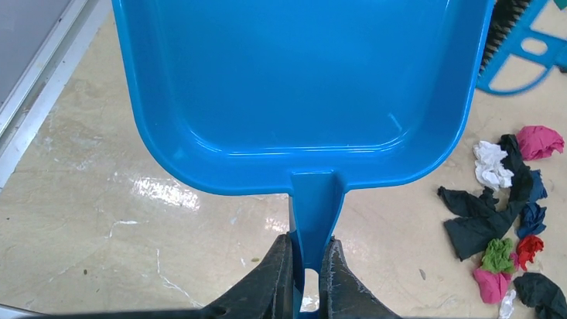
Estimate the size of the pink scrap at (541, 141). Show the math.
Actual size ≈ 6.1 cm
Opposite edges: (519, 144), (562, 139)
Size in pixels = √((562 − 519)² + (144 − 139)²) = 43 px
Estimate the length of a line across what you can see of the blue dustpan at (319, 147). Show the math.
Actual size ≈ 10.8 cm
Opposite edges: (147, 147), (453, 147)
Size in pixels = 453 − 147 = 306 px
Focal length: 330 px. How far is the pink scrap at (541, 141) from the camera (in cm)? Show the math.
Depth = focal length × actual size ÷ size in pixels = 330 × 6.1 ÷ 43 = 46.8 cm
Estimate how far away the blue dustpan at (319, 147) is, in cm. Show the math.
Depth = focal length × actual size ÷ size in pixels = 330 × 10.8 ÷ 306 = 11.6 cm
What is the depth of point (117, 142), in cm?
32.8
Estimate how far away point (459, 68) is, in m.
0.125
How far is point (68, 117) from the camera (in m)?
0.318
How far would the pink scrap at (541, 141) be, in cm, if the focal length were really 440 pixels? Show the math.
Depth = focal length × actual size ÷ size in pixels = 440 × 6.1 ÷ 43 = 62.4 cm
